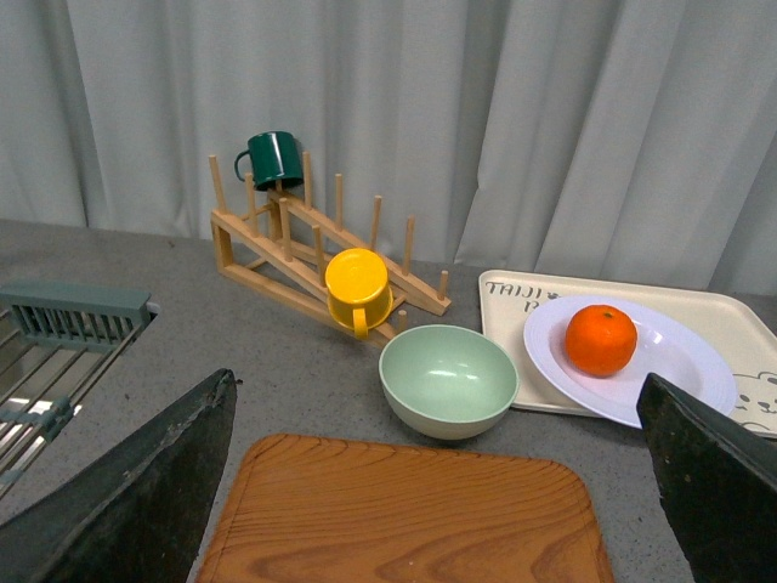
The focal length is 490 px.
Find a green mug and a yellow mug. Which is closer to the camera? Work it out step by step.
Green mug: at (273, 157), depth ≈ 67.8 cm
Yellow mug: at (358, 286), depth ≈ 51.2 cm
Compare the depths: 51.2 < 67.8
Closer to the camera: yellow mug
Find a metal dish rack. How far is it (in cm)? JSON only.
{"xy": [56, 354], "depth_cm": 63.3}
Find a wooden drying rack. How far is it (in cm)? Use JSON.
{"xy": [304, 249], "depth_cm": 75.8}
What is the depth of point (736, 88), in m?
0.59
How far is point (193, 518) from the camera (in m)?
0.08
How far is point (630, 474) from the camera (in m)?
0.45
